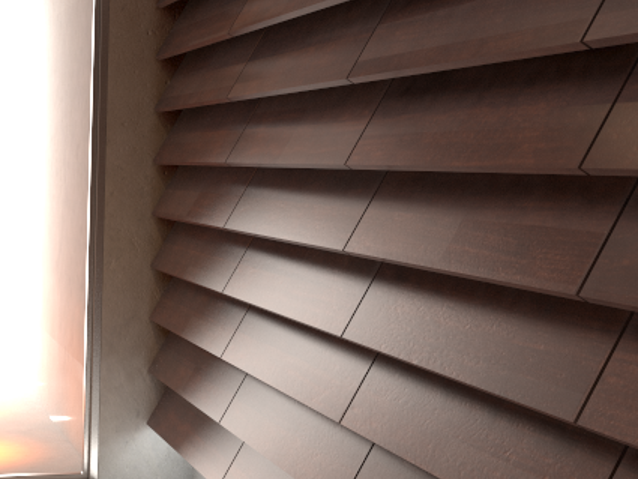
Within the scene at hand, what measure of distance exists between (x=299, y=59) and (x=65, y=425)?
200cm

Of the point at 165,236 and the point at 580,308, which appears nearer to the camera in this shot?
the point at 580,308

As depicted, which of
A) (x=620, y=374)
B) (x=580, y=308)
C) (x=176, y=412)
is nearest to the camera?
(x=620, y=374)

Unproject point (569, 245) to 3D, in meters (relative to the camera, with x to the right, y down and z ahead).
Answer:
(0.39, 0.01, 2.13)

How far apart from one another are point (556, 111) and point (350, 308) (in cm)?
95

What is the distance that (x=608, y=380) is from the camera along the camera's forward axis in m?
2.03

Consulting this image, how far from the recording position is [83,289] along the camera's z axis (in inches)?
188

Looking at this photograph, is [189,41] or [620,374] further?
[189,41]

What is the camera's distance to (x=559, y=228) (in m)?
2.19

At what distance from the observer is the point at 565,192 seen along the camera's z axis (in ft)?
7.34

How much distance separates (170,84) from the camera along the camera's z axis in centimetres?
476

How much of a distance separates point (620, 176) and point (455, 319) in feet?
1.80

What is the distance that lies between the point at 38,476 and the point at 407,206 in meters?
2.48

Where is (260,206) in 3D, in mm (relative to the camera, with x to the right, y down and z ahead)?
(-162, -91, 3679)

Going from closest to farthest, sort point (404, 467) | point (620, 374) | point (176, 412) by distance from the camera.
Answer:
point (620, 374) → point (404, 467) → point (176, 412)

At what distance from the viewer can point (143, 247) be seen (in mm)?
4810

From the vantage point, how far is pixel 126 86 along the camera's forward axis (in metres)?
4.75

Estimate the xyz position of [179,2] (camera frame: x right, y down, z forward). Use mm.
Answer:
(-509, -867, 4802)

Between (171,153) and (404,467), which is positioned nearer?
(404,467)

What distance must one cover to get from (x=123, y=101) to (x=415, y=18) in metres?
2.19

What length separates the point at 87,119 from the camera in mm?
4744

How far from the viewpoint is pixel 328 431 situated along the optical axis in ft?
10.7

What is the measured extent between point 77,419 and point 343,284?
198 cm
